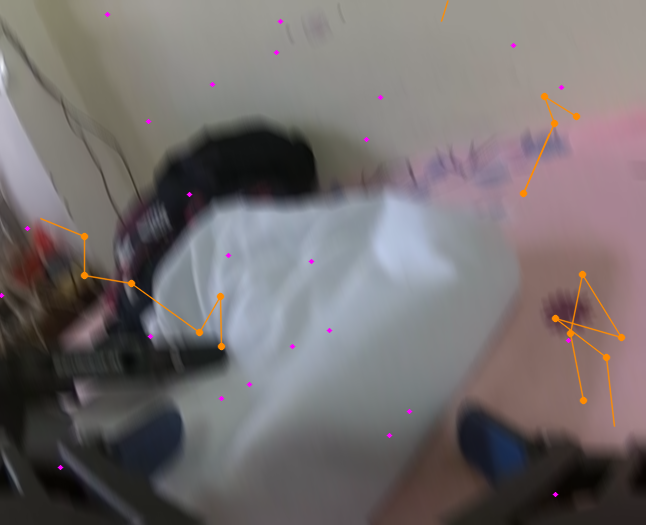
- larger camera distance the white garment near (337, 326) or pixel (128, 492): The white garment near (337, 326)
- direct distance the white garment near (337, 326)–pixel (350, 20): 40.9 cm
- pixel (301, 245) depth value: 23.3 cm
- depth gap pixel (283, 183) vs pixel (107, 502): 45.1 cm
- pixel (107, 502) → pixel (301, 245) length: 18.1 cm
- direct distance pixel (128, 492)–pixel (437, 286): 13.3 cm
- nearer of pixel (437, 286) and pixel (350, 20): Pixel (437, 286)
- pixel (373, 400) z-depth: 13.9 cm
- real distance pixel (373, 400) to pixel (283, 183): 40.5 cm
